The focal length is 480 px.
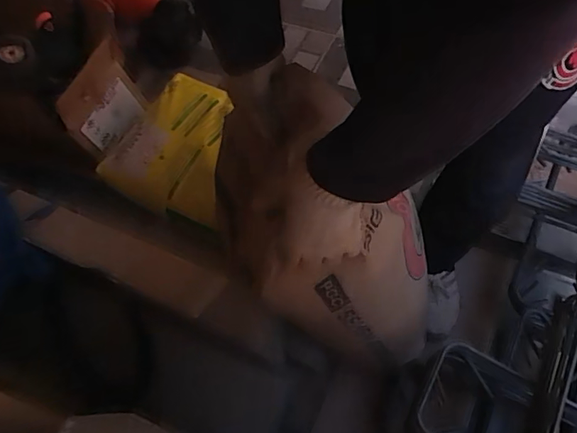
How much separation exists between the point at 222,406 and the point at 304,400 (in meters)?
0.160

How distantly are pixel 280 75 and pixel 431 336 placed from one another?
596 millimetres

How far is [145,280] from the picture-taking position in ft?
3.182

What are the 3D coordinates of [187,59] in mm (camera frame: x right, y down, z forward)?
(-308, -492, 1563)

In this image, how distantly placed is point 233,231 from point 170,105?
0.707 metres

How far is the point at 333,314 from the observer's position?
627mm

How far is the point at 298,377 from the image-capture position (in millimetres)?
966

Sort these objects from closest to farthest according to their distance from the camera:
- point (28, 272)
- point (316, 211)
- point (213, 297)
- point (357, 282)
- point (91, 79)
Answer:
point (316, 211)
point (357, 282)
point (213, 297)
point (28, 272)
point (91, 79)

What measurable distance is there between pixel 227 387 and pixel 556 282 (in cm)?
72.2

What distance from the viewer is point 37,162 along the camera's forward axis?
3.824 feet

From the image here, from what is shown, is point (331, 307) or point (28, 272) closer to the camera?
point (331, 307)

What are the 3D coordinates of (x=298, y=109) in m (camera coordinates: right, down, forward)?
(0.015, -0.140, 0.635)

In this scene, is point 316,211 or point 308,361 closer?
point 316,211

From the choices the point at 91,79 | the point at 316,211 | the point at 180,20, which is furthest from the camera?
the point at 180,20

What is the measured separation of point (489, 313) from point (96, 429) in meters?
0.748

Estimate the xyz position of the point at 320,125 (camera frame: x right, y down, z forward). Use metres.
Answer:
(0.043, -0.118, 0.624)

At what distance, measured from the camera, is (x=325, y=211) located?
0.471 meters

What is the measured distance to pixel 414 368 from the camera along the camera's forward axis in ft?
2.983

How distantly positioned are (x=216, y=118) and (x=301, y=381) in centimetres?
67.9

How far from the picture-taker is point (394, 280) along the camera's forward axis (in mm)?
654

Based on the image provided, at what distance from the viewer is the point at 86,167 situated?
4.014 ft

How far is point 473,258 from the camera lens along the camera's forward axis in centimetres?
99.5

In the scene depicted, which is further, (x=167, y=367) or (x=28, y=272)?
(x=28, y=272)
